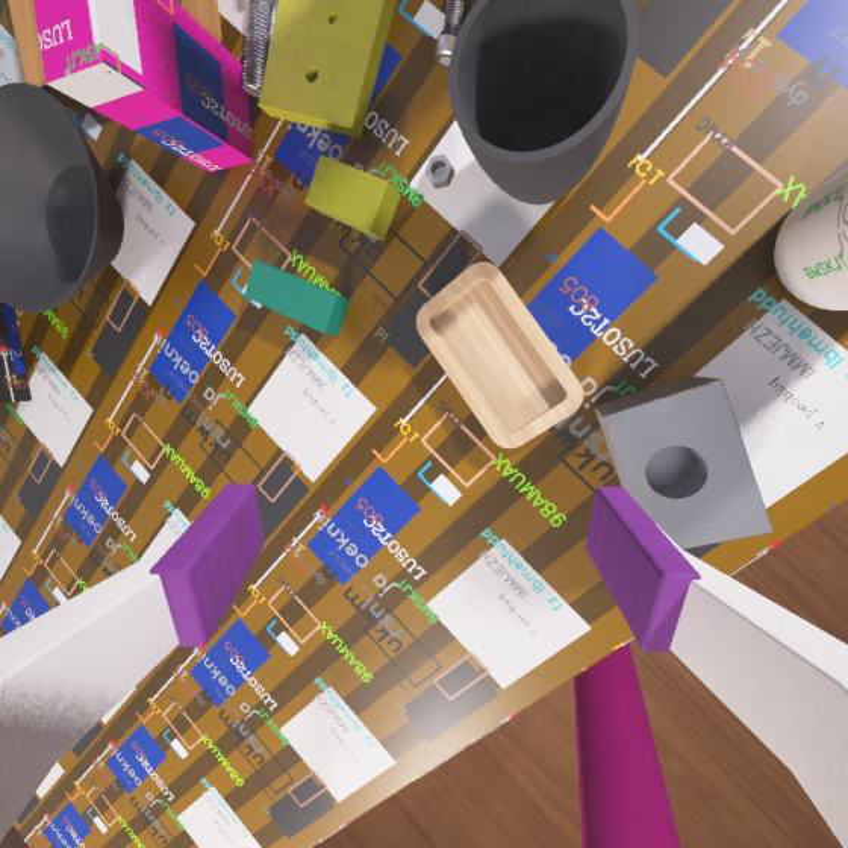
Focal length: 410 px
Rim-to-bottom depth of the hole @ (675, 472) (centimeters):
1.9
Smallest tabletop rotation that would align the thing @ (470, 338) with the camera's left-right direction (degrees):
54
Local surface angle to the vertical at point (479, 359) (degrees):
90
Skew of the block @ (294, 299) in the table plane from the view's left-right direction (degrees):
23
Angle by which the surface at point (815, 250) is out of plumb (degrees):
0
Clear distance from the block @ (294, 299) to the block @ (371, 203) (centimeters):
3.7
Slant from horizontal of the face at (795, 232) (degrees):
90
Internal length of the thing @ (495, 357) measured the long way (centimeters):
7.3
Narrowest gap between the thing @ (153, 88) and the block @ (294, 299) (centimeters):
6.1
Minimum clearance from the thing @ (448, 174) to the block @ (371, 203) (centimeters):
1.7
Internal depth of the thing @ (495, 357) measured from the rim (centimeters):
0.8
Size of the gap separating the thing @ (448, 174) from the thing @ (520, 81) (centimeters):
2.2
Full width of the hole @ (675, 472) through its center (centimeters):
2.2
